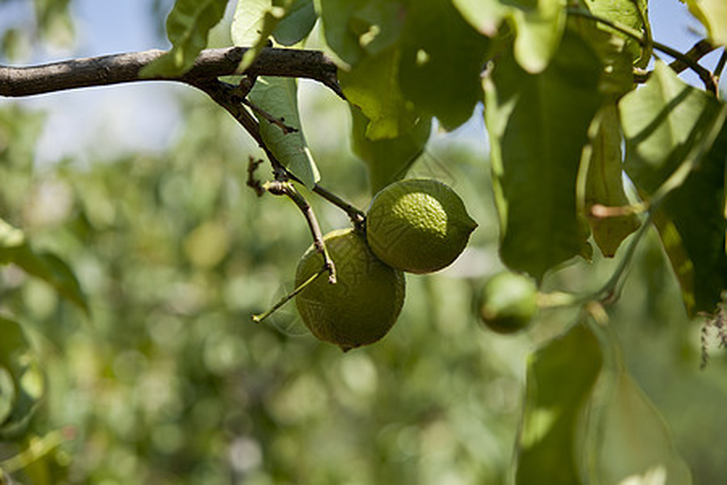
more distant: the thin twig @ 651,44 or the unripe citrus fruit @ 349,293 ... The unripe citrus fruit.
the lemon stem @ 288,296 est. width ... 0.3 centimetres.
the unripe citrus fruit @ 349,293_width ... 5.3 centimetres.
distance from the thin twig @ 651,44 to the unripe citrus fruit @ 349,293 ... 18.5 centimetres.
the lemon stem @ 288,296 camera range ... 60.2 centimetres.
